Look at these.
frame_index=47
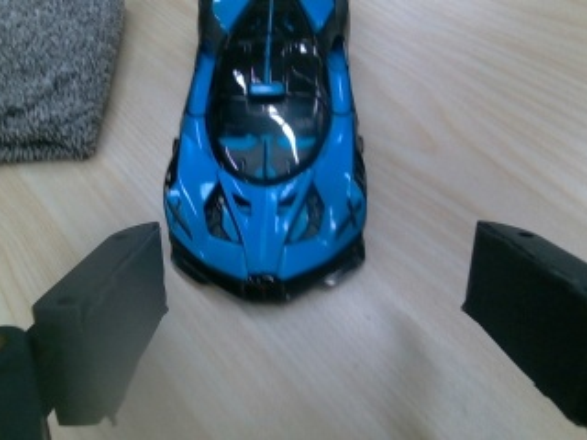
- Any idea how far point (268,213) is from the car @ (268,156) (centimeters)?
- 2.0 cm.
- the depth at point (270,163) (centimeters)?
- 13.3 cm.
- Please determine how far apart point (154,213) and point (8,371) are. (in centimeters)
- 10.5 cm.
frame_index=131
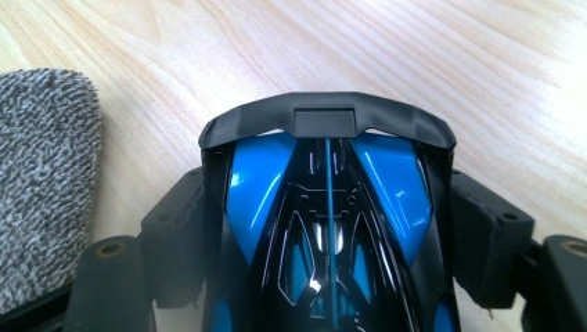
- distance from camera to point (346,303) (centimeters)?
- 6.5 cm.
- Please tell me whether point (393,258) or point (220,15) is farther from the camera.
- Point (220,15).
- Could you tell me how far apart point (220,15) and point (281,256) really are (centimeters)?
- 12.4 cm.
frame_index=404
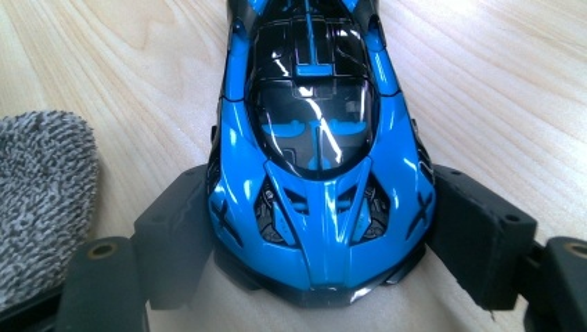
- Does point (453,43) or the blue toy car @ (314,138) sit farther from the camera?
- Point (453,43).
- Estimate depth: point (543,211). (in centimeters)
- 10.7 cm.
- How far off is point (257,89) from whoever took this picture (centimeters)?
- 8.3 cm.
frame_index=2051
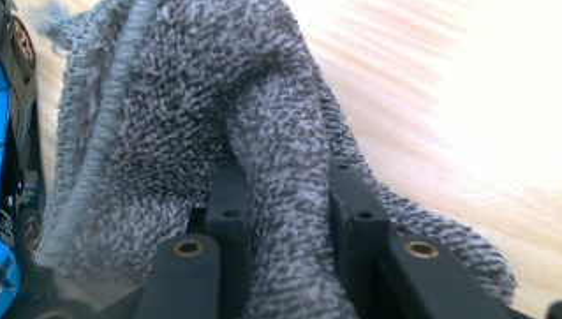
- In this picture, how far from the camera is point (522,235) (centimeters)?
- 13.8 cm.
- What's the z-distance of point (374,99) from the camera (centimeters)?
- 16.3 cm.
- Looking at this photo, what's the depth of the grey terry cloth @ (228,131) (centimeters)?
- 8.7 cm.
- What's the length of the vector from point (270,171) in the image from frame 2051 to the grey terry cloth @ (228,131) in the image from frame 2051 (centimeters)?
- 1.5 cm.
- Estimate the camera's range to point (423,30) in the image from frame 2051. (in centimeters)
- 18.9 cm.
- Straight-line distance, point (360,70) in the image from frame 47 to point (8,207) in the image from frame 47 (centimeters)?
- 16.4 cm.
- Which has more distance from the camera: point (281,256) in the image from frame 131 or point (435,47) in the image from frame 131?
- Point (435,47) in the image from frame 131.
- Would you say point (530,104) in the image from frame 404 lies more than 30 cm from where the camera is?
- No.
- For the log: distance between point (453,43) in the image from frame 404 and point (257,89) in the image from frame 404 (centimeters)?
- 12.1 cm.
